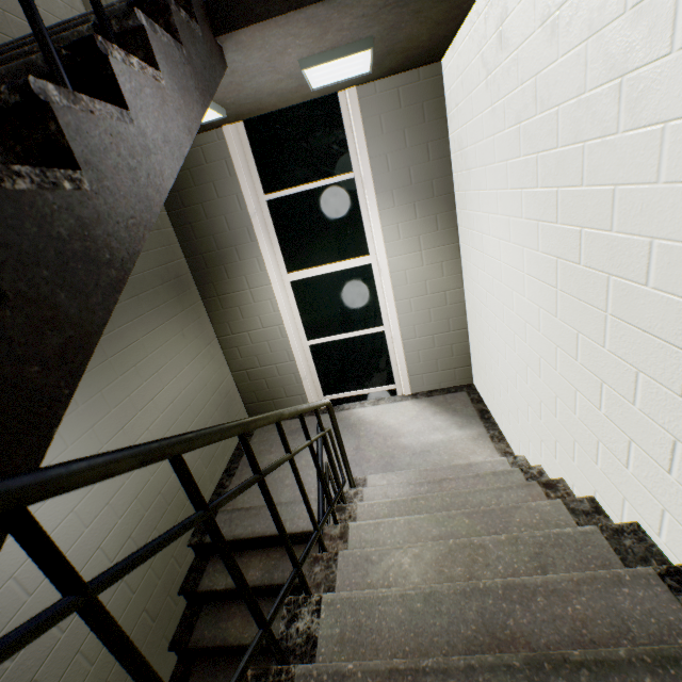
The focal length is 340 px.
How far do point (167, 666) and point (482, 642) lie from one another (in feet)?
9.02

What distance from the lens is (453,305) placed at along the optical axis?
3.90 metres

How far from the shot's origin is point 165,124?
1.15m

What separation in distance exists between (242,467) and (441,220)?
11.3ft

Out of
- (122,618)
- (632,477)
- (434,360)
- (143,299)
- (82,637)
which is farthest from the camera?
(434,360)

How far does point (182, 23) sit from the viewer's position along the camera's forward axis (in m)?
1.44

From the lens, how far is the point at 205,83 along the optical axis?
1552 millimetres

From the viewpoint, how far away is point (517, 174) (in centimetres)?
199

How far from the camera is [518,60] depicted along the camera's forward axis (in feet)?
5.71

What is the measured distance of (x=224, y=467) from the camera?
3.86 metres

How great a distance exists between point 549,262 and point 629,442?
936 millimetres

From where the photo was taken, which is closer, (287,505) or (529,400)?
(529,400)

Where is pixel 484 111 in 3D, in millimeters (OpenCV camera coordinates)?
(967, -1549, 2301)

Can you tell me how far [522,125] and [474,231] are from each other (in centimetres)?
124

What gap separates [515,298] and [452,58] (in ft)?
6.67

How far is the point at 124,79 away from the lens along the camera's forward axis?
98 cm

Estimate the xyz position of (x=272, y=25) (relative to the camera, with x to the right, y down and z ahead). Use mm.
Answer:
(-362, -1665, 1797)

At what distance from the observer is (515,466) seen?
2.76 m

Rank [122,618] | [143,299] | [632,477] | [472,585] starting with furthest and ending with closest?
[143,299]
[122,618]
[632,477]
[472,585]

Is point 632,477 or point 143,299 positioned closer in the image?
point 632,477

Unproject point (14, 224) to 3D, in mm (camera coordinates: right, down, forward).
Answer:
(-575, -205, 600)

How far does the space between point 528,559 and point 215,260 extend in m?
3.76

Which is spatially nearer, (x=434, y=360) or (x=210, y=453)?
(x=210, y=453)
